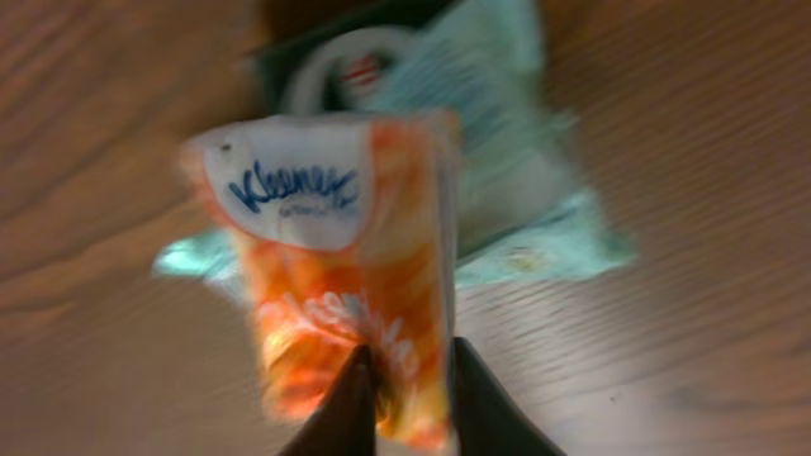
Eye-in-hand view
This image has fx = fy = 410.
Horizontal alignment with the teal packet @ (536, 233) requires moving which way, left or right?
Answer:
Right.
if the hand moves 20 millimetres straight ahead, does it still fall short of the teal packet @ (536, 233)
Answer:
Yep.
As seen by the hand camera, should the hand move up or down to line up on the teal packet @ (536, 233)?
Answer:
Up.
